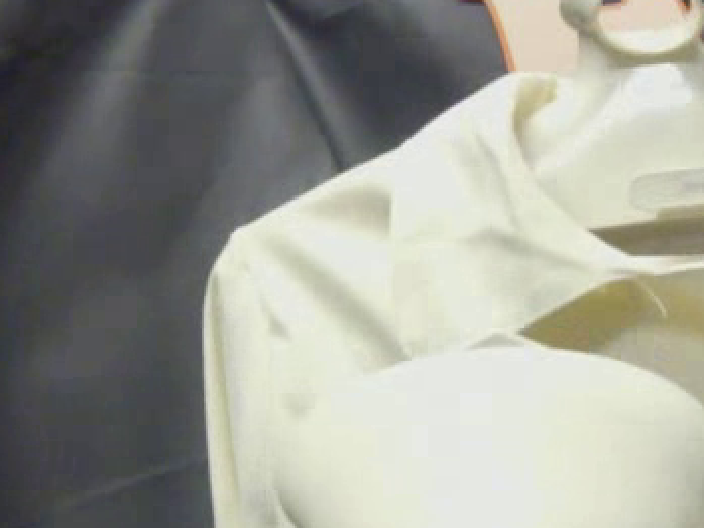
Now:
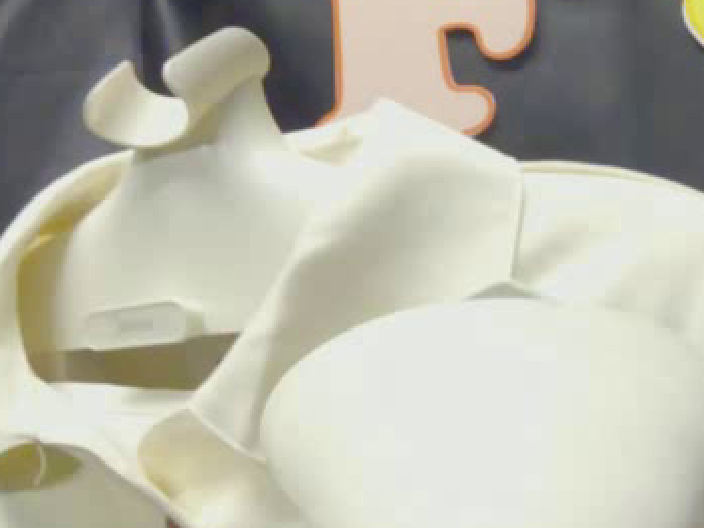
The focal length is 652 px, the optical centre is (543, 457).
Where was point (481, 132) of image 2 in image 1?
hidden
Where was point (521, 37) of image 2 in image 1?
hidden
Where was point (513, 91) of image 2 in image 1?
hidden
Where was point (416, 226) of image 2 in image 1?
out of view
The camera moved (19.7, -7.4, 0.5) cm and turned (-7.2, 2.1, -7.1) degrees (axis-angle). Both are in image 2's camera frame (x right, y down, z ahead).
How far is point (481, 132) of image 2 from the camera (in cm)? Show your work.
Same point in image 1: hidden, so can't triangulate
Depth ≈ 48.1 cm
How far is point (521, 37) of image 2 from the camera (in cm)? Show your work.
Same point in image 1: hidden, so can't triangulate
Depth ≈ 45.0 cm
